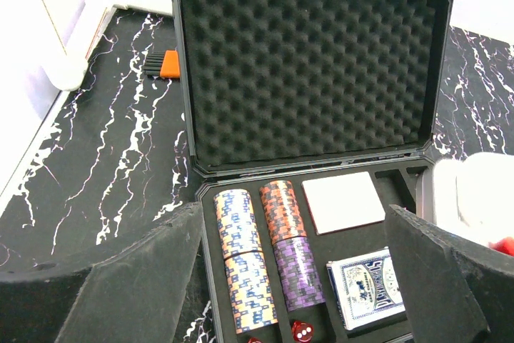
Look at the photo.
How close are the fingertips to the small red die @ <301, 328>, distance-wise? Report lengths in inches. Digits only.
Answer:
8
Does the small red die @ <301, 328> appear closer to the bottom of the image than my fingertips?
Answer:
yes
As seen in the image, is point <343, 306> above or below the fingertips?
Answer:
below
